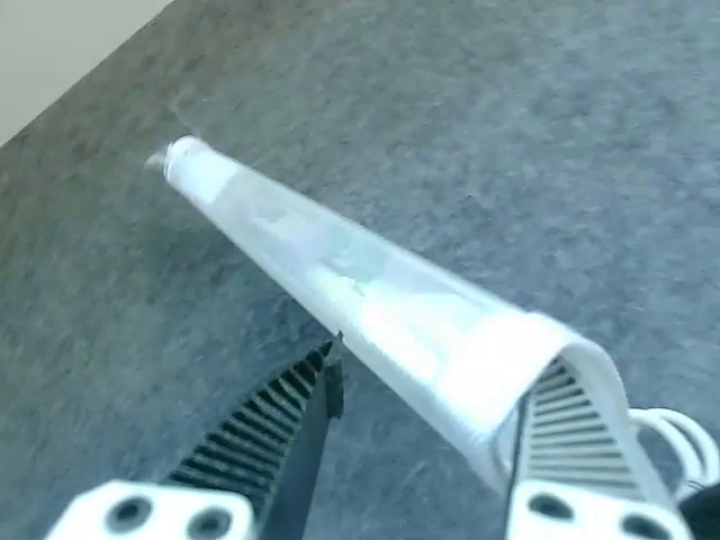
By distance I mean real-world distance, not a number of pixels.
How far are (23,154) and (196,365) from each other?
249 mm

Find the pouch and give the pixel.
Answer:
[338, 258]

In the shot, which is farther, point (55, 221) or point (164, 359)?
point (55, 221)

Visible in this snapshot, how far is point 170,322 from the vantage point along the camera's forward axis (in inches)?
13.29

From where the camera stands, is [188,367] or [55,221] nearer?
[188,367]

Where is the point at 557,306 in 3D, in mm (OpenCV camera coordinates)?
(110, 20, 282)

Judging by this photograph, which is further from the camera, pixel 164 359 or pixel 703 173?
pixel 164 359

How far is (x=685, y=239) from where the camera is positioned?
0.910 feet

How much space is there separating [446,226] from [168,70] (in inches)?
10.27

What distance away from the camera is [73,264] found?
37.1cm

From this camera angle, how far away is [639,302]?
273 millimetres

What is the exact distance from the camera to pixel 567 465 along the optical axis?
0.082 m

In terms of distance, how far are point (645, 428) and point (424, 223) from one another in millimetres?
160

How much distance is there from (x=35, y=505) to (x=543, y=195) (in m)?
0.371

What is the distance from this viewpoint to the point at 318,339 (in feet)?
1.011

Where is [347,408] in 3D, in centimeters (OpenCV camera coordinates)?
(-0.7, 8.0, 29.4)

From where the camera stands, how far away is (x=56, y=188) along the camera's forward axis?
0.397 m

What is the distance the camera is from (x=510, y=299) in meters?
0.290
